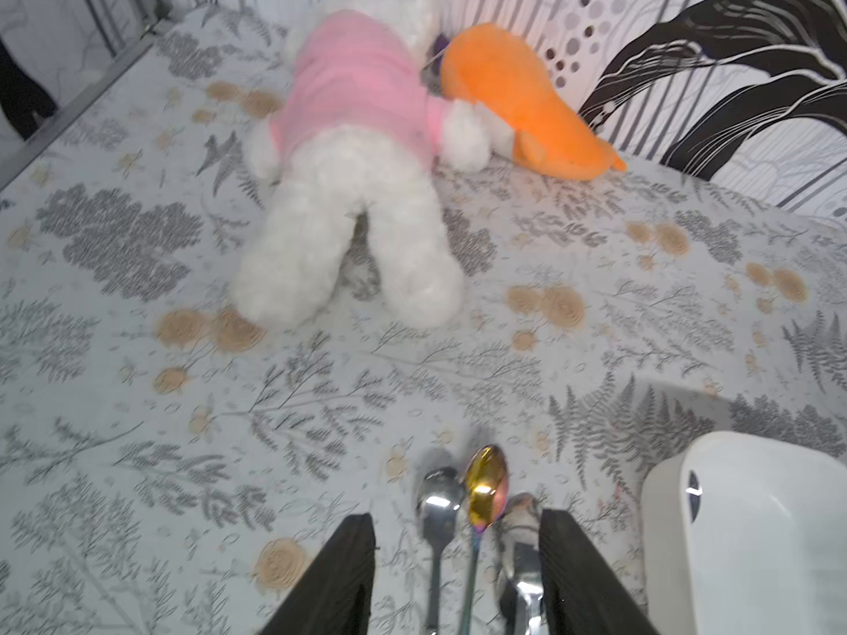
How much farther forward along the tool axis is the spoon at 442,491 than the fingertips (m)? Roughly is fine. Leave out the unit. 0.13
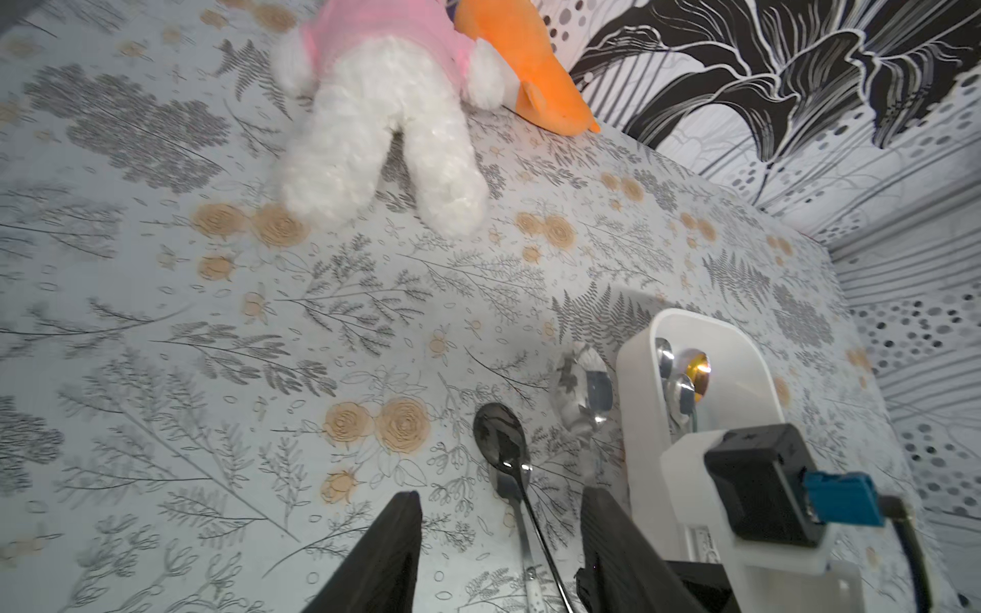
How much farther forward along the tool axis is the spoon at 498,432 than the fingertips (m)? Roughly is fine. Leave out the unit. 0.15
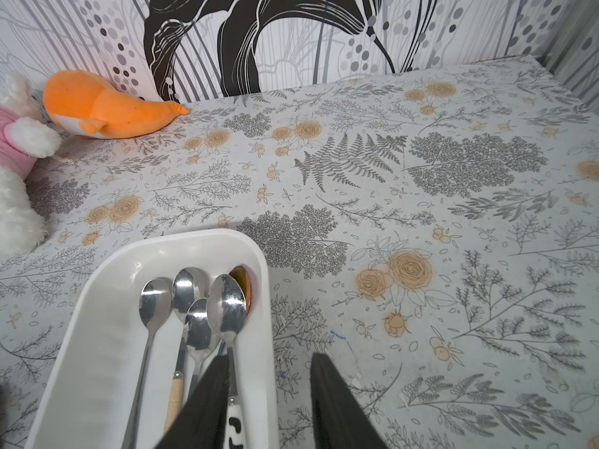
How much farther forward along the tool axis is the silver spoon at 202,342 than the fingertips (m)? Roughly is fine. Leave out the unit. 0.09
